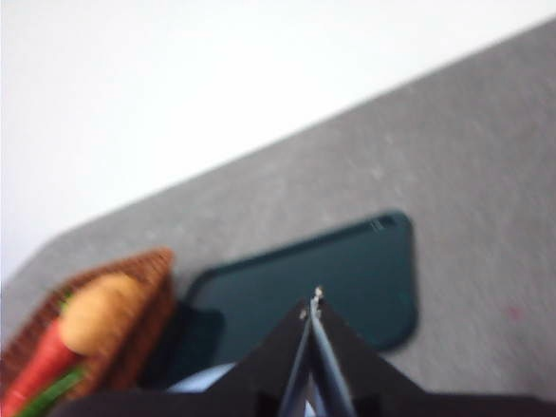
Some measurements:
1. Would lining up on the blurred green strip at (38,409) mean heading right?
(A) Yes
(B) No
B
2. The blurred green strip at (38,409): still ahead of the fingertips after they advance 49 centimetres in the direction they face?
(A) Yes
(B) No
B
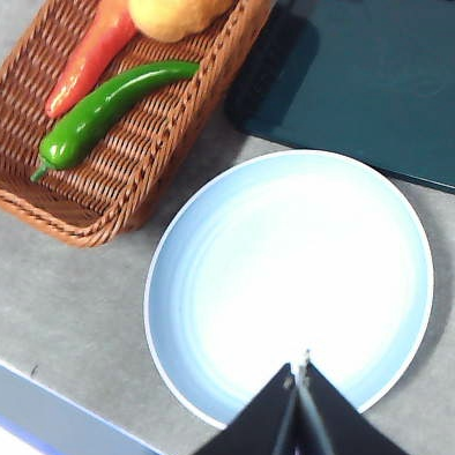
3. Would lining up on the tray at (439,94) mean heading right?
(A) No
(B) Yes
B
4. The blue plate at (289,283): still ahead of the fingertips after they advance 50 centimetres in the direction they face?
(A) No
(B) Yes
A
